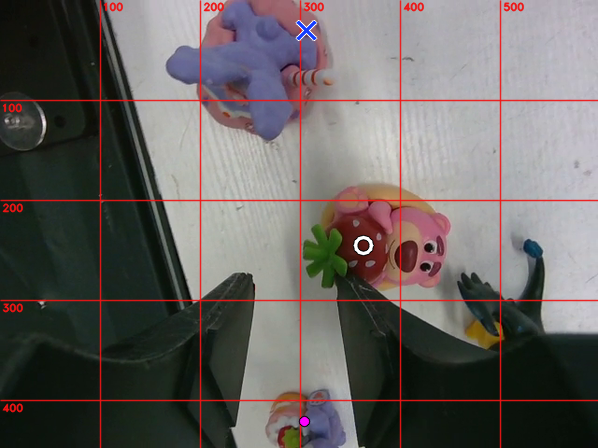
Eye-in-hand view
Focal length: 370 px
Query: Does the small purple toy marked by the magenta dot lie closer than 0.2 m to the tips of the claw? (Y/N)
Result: Y
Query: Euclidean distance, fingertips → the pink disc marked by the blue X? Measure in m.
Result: 0.106 m
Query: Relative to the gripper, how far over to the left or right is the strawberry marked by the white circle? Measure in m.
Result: 0.031 m to the right
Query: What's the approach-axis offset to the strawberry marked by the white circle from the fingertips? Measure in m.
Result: 0.011 m
